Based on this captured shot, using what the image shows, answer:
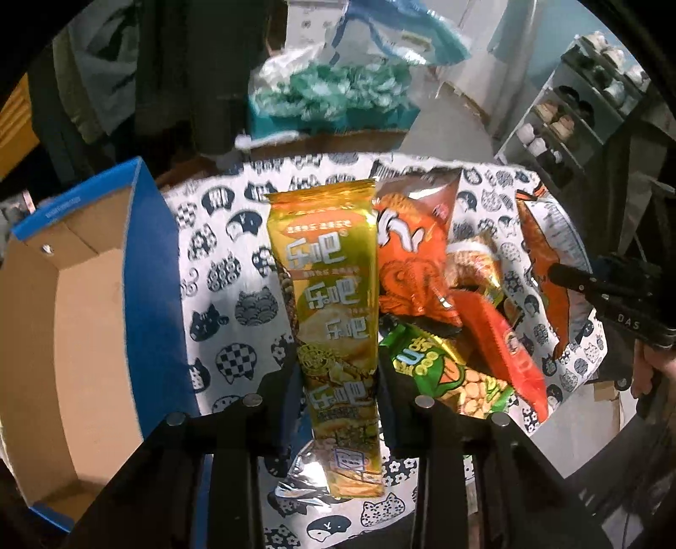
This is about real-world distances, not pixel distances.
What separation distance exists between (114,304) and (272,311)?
0.19 meters

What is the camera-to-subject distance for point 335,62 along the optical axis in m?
0.41

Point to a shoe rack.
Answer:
[570, 118]

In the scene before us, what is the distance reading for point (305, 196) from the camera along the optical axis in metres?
0.09

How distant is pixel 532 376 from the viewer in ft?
0.55

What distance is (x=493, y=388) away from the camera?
17.5 cm

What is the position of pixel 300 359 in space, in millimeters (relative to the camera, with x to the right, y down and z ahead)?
(-15, 30, 102)

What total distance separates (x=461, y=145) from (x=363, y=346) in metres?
1.31

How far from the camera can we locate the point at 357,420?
106 mm

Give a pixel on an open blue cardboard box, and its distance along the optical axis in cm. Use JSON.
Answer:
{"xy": [152, 252], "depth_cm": 16.7}

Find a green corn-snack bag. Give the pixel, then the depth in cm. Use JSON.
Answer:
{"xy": [444, 372], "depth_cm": 17.8}

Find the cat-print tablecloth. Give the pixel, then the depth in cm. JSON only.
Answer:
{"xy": [227, 270], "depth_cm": 23.3}

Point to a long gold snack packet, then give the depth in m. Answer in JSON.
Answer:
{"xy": [330, 275], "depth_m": 0.085}

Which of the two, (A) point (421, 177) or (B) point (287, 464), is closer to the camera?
(B) point (287, 464)

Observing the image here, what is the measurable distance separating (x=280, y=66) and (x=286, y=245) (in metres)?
0.51

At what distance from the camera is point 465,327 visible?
0.603ft

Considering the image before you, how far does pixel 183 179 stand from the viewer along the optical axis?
0.59 metres

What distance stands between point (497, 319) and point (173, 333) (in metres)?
0.26

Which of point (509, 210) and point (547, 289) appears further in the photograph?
point (509, 210)

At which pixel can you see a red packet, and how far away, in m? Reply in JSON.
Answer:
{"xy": [503, 338], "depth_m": 0.170}

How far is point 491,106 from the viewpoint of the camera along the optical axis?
111.3cm

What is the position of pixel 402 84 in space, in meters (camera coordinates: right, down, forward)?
(0.122, -0.366, 0.357)

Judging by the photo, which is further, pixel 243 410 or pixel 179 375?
pixel 179 375
